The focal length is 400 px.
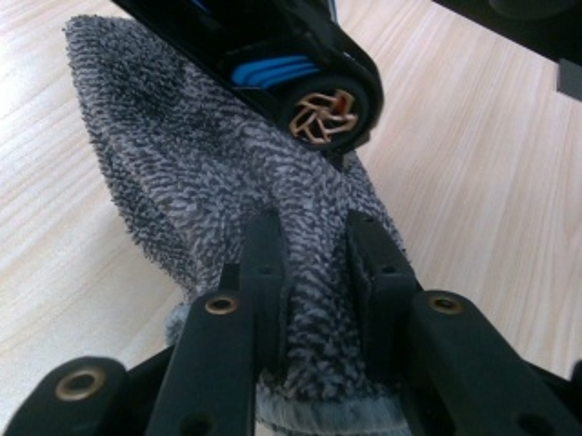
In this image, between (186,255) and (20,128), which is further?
(20,128)

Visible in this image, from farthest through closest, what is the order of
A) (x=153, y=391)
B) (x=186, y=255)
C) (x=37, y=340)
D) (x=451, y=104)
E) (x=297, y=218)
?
(x=451, y=104)
(x=37, y=340)
(x=186, y=255)
(x=297, y=218)
(x=153, y=391)

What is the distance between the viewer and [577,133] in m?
0.29

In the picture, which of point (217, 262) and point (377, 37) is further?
point (377, 37)

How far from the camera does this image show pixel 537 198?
246 mm

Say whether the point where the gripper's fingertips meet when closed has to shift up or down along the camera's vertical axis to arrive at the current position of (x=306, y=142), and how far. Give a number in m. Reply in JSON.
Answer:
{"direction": "up", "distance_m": 0.027}

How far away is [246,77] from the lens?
83 mm

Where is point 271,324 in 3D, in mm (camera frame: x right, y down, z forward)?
(-4, 20, 76)

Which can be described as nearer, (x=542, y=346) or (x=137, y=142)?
(x=137, y=142)

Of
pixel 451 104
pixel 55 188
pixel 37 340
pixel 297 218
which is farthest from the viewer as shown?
pixel 451 104

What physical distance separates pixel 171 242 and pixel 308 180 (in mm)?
52

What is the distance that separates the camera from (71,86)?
20.7 centimetres

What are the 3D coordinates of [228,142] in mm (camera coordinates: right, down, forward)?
(-17, -21, 109)

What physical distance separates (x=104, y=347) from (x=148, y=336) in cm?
1.6

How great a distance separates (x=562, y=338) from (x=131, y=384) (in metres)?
0.21

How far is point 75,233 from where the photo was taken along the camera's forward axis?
0.17 metres

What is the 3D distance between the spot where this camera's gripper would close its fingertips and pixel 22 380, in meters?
0.11

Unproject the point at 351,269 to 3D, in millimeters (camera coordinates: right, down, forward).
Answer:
(13, 11, 87)

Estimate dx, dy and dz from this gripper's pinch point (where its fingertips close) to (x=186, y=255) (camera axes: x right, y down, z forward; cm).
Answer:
(-3.7, 0.4, 0.9)

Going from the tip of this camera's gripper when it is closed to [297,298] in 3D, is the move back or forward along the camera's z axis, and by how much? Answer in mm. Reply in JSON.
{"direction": "back", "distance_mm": 30}

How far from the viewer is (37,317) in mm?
147

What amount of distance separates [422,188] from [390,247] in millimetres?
156

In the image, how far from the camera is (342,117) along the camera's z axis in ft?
0.32

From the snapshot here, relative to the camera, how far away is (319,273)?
0.09 metres

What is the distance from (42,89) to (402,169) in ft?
0.66

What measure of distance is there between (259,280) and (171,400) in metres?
0.03

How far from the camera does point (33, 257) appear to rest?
0.516 feet
